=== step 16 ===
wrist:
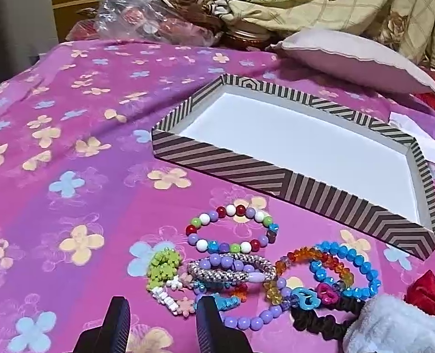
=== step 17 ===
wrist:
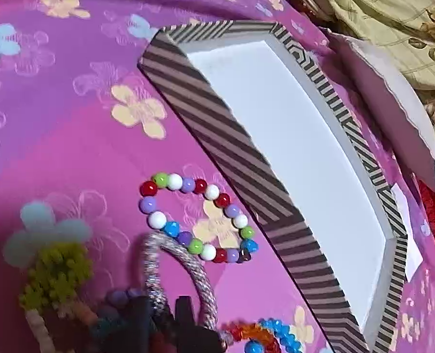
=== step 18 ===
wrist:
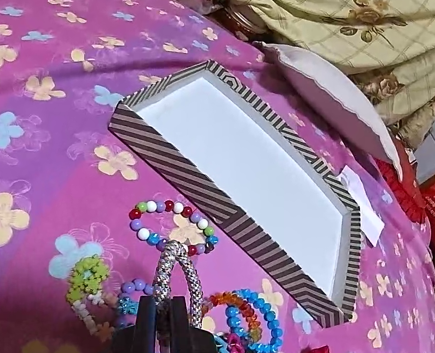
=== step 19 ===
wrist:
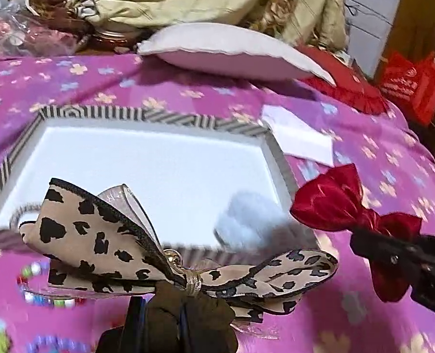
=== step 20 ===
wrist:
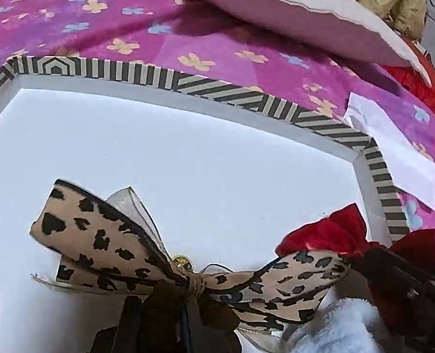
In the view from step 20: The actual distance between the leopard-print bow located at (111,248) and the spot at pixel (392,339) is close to 14.3cm.
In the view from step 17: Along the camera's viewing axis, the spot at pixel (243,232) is 19.4cm out.
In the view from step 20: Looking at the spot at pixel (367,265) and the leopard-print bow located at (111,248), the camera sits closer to the leopard-print bow located at (111,248).
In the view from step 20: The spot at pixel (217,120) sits 24.9cm from the camera.
